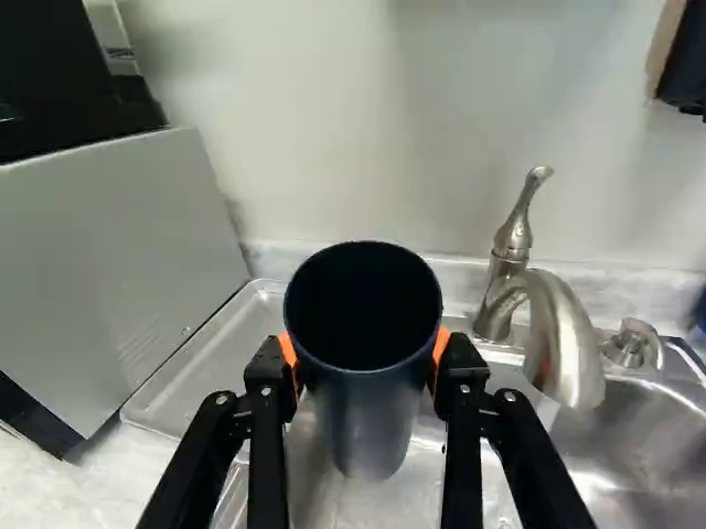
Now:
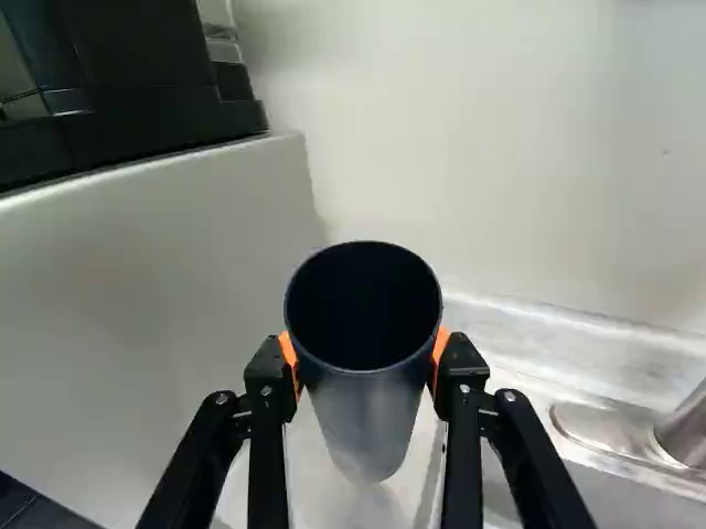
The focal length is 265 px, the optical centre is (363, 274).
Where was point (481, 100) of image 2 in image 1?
[329, 99]
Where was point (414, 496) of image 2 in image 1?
hidden
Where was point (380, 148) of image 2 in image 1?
[267, 137]
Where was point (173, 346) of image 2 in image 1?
[98, 286]
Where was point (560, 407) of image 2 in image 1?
hidden
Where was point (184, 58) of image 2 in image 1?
[89, 76]
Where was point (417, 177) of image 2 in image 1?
[299, 159]
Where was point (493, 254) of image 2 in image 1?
[365, 215]
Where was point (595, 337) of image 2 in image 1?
[438, 268]
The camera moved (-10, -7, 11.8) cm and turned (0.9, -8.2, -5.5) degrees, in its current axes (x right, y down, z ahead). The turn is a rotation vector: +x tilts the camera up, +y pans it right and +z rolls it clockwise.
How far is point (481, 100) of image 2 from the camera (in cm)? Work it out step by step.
Same point in image 1: (329, 99)
Lens distortion: small
With the camera's turn undone = (329, 99) rotated by (-0.9, 8.2, 5.5) degrees = (384, 105)
Shift in x = 384 - 481 = -97 px
Pixels from centre = 384 - 363 = 21 px
Depth = (focal length * move right - pixels from centre * move ahead) / shift = (265 * (-10) - 21 * 11.8) / (-97) = (-2650 - 247.8) / (-97) = -2897.8 / (-97) = 29.9 cm
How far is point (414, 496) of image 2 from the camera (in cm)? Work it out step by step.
Same point in image 1: hidden, so can't triangulate
Depth by eye ~ 26.9 cm
